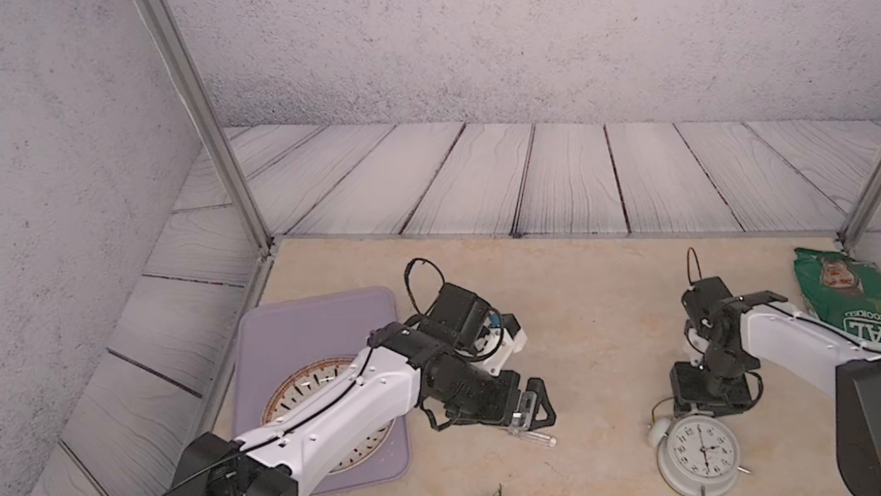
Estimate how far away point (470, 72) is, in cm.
101.0
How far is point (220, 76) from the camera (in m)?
1.01
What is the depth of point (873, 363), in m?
0.56
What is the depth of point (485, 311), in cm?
73.1
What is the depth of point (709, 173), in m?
1.17
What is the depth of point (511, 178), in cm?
116.6
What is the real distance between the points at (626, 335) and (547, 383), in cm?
17.0
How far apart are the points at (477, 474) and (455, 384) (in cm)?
26.9
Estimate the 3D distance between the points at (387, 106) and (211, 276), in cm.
42.3
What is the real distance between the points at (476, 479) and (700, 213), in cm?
67.6
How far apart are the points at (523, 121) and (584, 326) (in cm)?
37.3
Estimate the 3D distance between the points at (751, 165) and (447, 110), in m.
0.56
